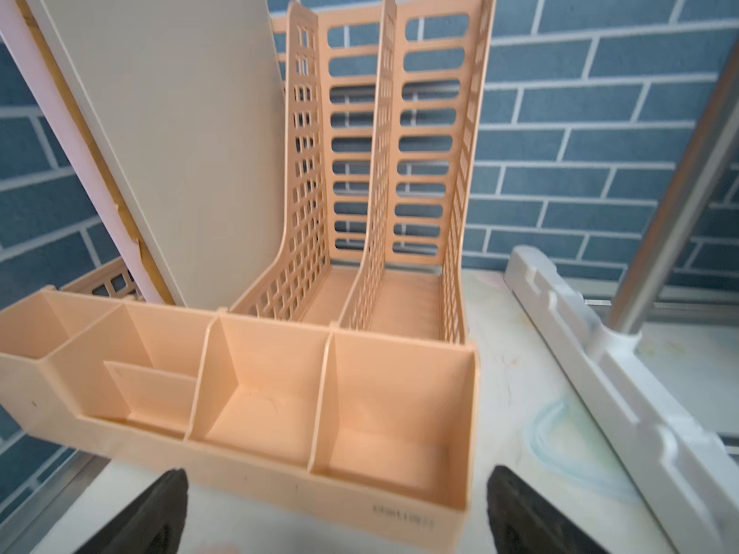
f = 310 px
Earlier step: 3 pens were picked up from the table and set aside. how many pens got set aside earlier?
3 pens
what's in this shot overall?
A desk organizer with open front compartments and slotted upright dividers sits on a white surface in front of a blue brick-pattern wall, with a metal pole on the right.
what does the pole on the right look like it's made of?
Metal
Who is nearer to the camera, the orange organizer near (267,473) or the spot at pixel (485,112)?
The orange organizer near (267,473) is nearer.
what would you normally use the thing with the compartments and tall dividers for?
It's for keeping books, files and small desk items sorted.
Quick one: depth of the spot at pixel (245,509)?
Its depth is about 181 millimetres.
